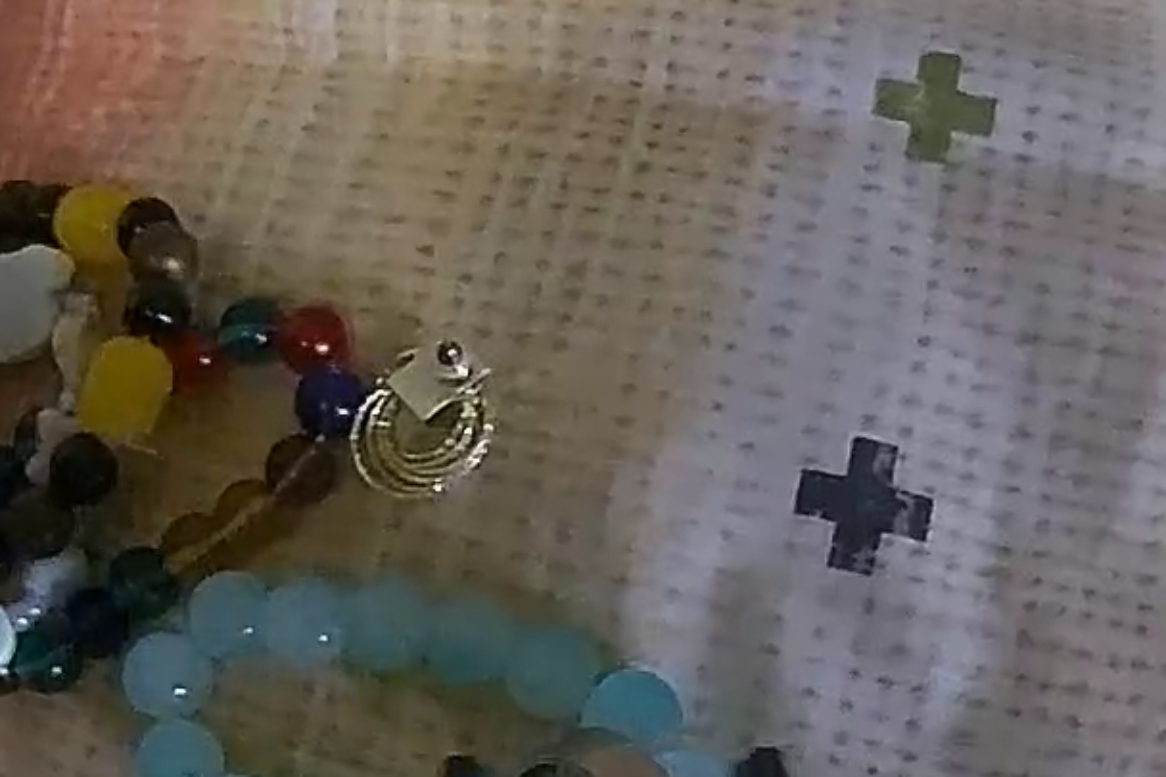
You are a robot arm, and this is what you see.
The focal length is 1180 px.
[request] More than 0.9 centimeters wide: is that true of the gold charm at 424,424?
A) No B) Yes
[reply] B
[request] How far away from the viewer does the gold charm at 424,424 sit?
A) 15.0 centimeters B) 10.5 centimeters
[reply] A
